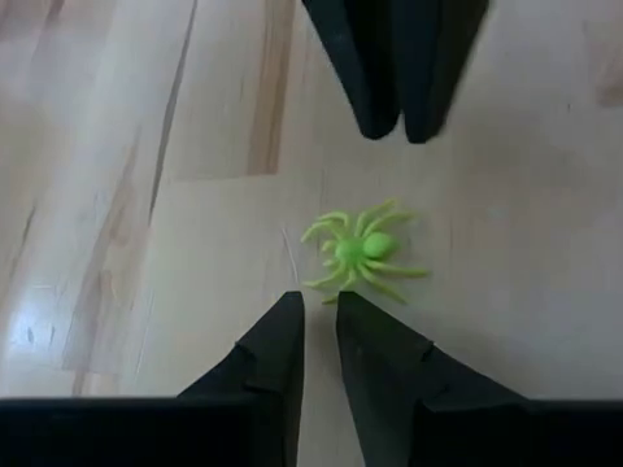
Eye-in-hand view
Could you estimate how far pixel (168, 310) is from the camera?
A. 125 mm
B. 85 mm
A. 125 mm

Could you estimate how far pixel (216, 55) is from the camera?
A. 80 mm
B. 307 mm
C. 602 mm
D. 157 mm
D. 157 mm

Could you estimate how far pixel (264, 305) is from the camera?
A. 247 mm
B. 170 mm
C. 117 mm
C. 117 mm

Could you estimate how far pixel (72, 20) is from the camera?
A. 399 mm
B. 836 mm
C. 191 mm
C. 191 mm

